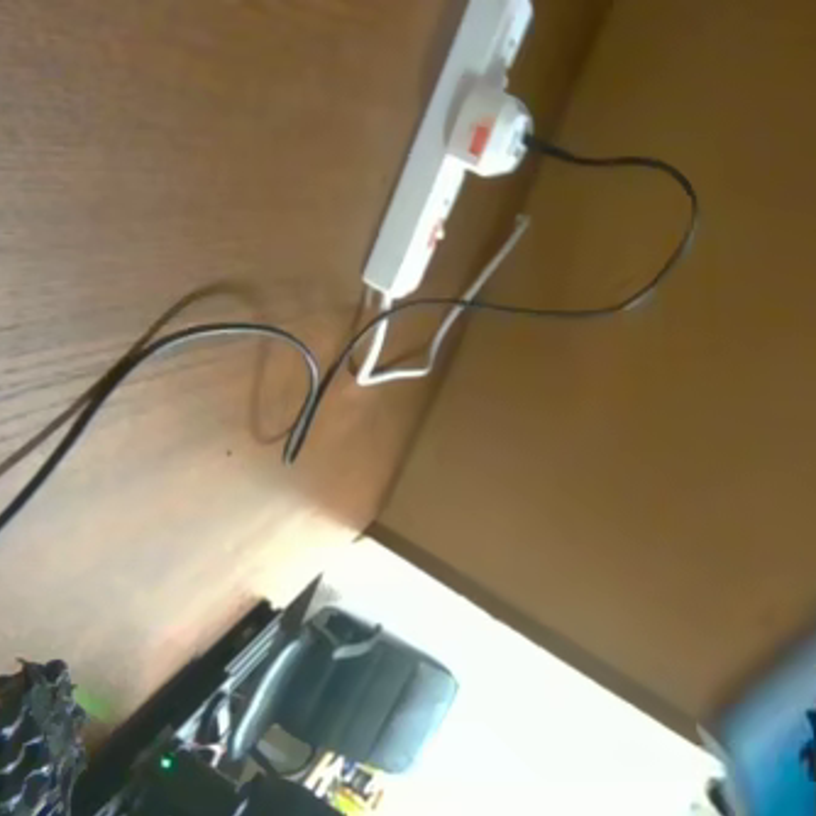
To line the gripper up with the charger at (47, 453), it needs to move 167 mm left.
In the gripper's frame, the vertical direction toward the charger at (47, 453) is down.
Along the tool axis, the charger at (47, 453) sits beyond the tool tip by 212 mm.
